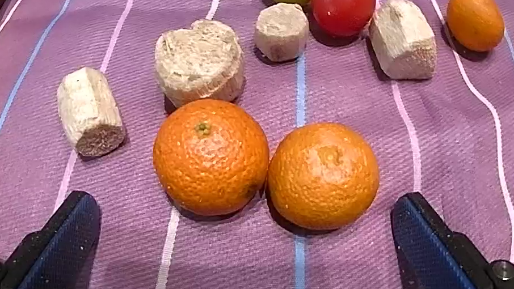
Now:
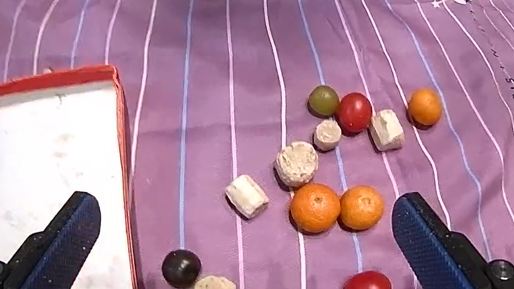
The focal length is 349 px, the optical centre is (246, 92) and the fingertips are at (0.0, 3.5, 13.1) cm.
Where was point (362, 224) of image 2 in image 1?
[316, 212]
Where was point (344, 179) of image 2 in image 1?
[302, 112]
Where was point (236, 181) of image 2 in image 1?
[72, 73]
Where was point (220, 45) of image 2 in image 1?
out of view
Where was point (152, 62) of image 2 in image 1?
out of view
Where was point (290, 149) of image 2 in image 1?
[186, 31]
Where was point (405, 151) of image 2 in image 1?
[439, 84]
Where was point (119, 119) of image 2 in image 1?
out of view
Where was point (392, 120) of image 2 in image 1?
[411, 11]
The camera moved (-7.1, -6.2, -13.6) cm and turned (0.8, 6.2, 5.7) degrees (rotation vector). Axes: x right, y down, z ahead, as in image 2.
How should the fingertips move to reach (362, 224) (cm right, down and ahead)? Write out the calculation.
Same point in image 1: (316, 212)
Lens distortion: too large to triangulate
Depth by eye: about 23.1 cm
Right of the camera: about 8.5 cm
Down from the camera: about 9.6 cm
Offset = (right, down, depth) - fingertips = (8.5, 9.6, 23.1) - (0.0, 3.5, 13.1) = (8.5, 6.1, 10.0) cm
Would the fingertips close on that exact spot? no
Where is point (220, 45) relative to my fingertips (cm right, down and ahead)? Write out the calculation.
Same point in image 1: out of view, so can't triangulate
Depth by eye: about 35.3 cm
Right of the camera = (x - centre x) * depth / focal length = (220 - 246) * 35.3 / 349 = -2.6 cm
Down from the camera = (y - centre y) * depth / focal length = (45 - 92) * 35.3 / 349 = -4.8 cm
Offset = (right, down, depth) - fingertips = (-2.6, -4.8, 35.3) - (0.0, 3.5, 13.1) = (-2.6, -8.3, 22.2) cm
Would the fingertips close on that exact spot? no
